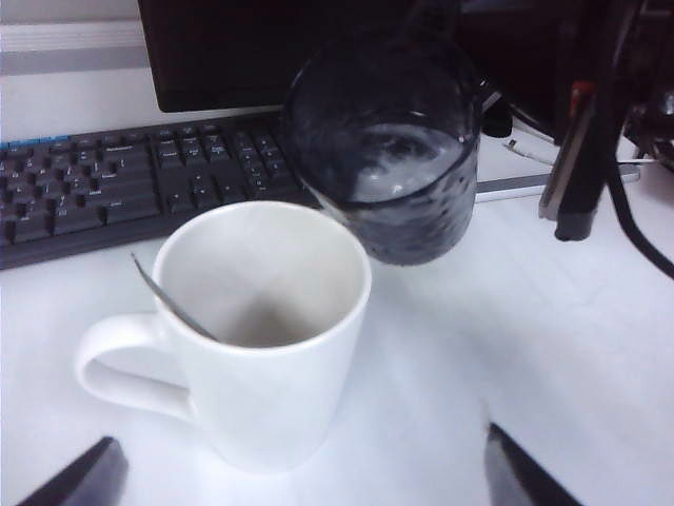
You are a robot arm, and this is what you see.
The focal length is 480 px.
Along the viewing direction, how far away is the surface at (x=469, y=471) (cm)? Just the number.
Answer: 26.3
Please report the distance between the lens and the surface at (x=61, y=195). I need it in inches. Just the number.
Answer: 13.9
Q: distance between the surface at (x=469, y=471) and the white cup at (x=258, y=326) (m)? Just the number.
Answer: 0.140
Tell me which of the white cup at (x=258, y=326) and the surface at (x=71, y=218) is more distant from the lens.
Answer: surface at (x=71, y=218)
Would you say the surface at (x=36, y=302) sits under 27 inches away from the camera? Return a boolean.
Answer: True
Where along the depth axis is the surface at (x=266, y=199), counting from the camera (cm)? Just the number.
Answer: 37.1
